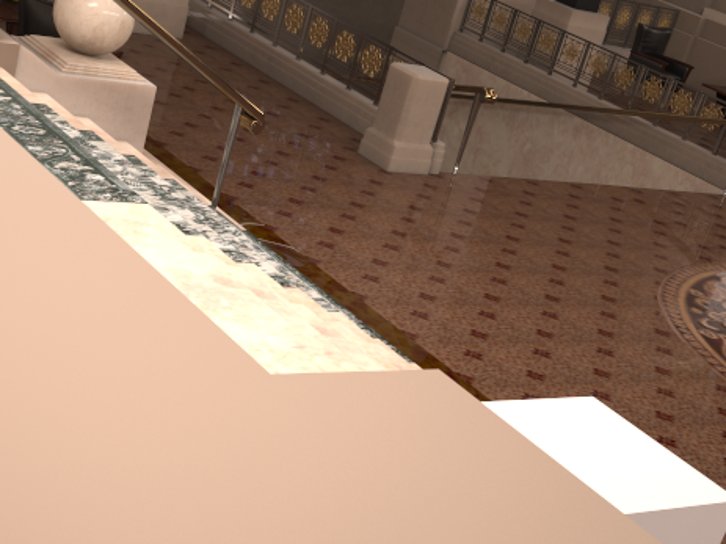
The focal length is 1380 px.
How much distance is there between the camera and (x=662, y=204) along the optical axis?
523 inches

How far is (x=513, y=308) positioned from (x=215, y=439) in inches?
209

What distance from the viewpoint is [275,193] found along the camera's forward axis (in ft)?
33.3

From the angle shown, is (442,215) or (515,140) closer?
(442,215)

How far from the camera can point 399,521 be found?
3.98m

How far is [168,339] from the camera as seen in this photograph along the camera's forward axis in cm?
473

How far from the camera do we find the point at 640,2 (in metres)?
22.0

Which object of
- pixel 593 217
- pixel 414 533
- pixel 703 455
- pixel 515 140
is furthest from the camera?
pixel 515 140

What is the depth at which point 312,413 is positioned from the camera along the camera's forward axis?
14.8 ft

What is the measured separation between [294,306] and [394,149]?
5.61 metres

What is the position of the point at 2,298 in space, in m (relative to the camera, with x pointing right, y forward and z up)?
(-1.23, 4.66, -0.09)

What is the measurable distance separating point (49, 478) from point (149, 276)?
5.50 feet

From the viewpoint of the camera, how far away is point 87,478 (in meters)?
3.70

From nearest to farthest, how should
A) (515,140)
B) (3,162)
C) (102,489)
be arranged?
(102,489), (3,162), (515,140)

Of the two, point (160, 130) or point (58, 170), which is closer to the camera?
point (58, 170)

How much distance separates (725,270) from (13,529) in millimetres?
9201

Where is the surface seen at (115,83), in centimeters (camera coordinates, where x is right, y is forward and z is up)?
(-151, 852, 114)

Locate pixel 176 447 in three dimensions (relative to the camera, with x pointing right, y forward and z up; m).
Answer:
(-0.55, 4.01, -0.52)

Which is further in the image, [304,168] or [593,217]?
[593,217]

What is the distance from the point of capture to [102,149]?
7513mm

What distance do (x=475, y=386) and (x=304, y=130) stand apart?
4.89 m

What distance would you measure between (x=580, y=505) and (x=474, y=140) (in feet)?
44.1

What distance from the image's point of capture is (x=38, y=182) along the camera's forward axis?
5883 mm
